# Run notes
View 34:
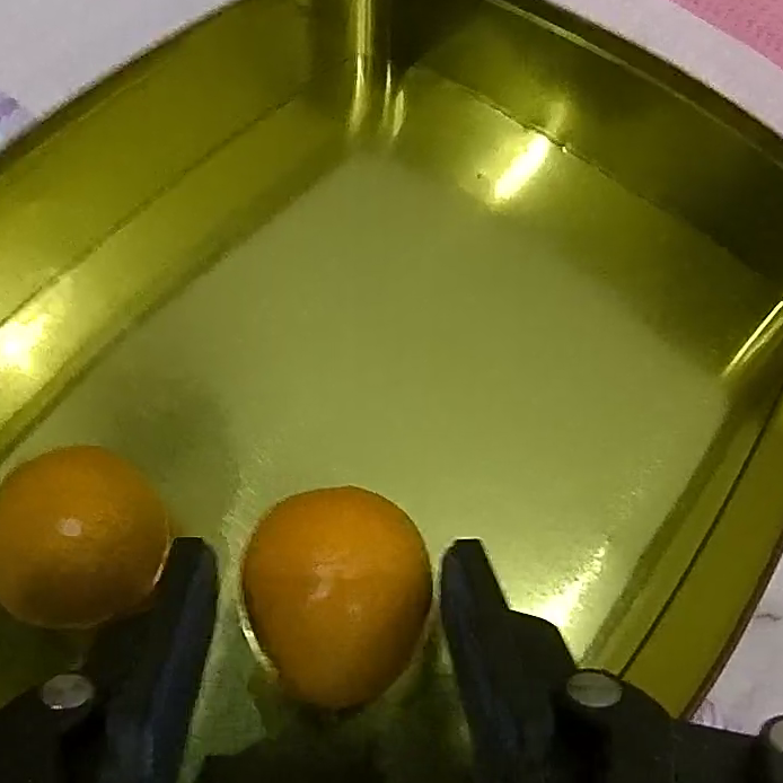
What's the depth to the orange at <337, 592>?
The distance from the camera to the orange at <337, 592> is 4.1 inches.
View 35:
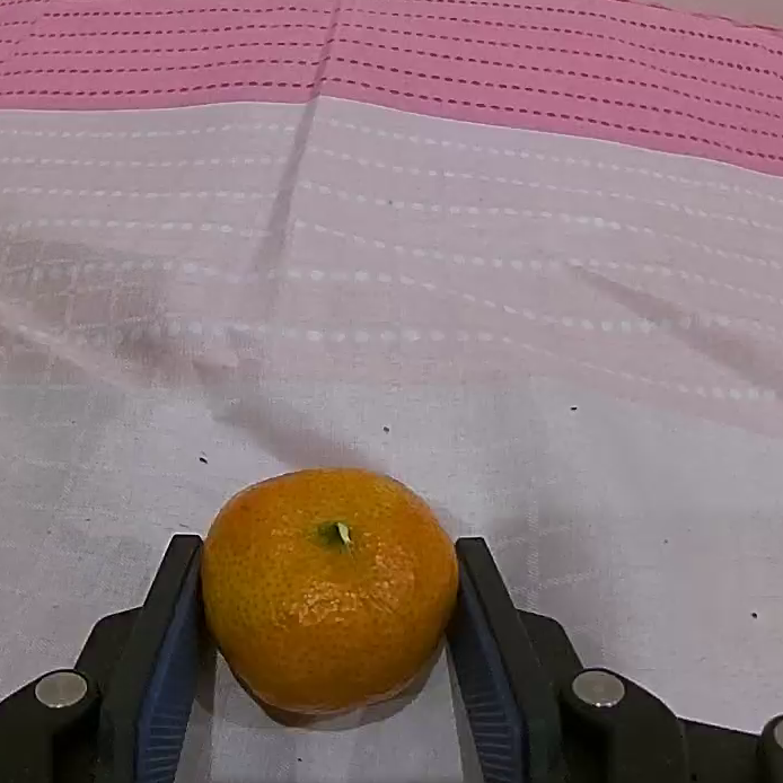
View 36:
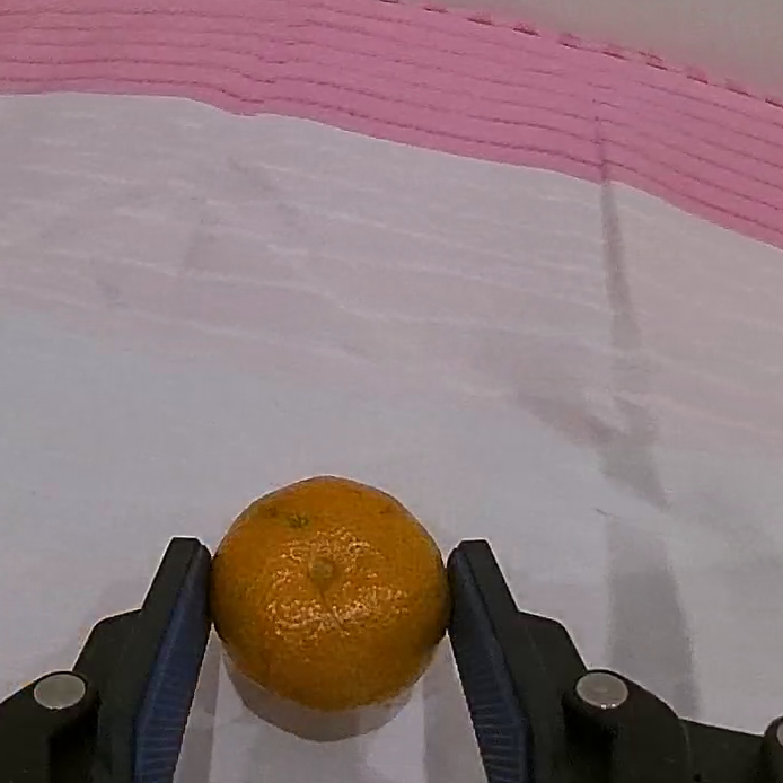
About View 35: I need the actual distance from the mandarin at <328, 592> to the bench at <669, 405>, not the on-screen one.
The segment joining the mandarin at <328, 592> and the bench at <669, 405> has a length of 4.1 inches.
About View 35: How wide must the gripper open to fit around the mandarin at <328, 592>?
The true width of the mandarin at <328, 592> is 1.6 inches.
